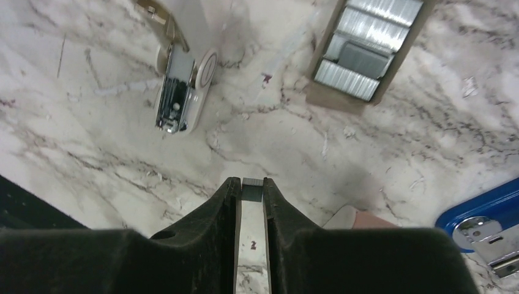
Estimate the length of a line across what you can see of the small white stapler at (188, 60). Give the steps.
True span ≈ 3.4 cm
Edges: (156, 67), (217, 55)
Apparent span = √((217 − 156)² + (67 − 55)²) = 62 px
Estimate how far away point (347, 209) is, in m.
0.184
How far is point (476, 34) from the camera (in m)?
0.137
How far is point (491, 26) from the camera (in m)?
0.134
